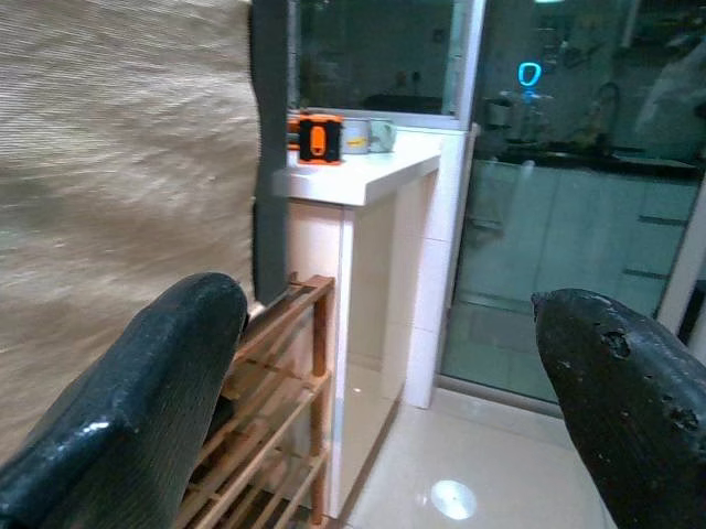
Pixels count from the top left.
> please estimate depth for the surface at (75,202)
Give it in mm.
292 millimetres
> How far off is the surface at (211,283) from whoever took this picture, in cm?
8.8 centimetres
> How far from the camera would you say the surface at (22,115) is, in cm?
25.5 centimetres
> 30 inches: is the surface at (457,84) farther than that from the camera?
Yes
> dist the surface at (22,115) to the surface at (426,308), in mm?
1001 millimetres
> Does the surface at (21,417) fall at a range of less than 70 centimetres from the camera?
Yes
